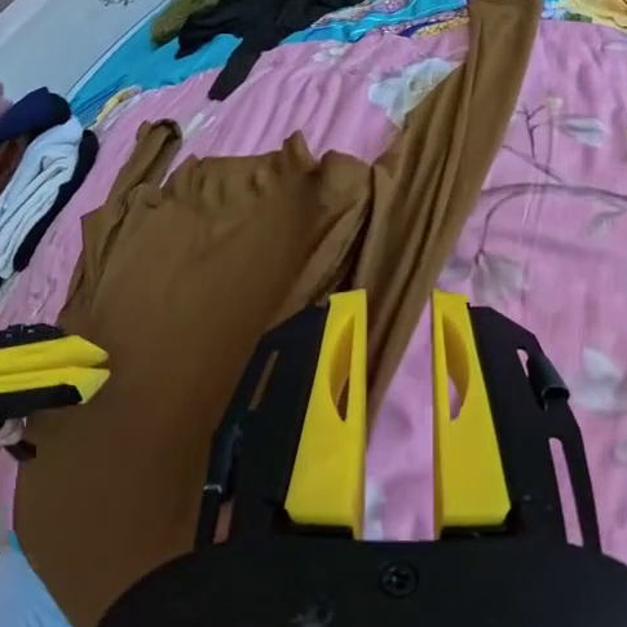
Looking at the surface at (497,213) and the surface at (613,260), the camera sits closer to the surface at (613,260).
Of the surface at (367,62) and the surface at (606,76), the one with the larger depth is the surface at (367,62).
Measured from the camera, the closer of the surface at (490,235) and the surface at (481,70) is the surface at (490,235).
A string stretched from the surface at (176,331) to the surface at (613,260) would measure 13.4 inches.
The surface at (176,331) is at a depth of 12.4 inches.
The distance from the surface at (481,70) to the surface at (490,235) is 7.1 inches.
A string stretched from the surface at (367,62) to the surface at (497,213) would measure 10.3 inches.
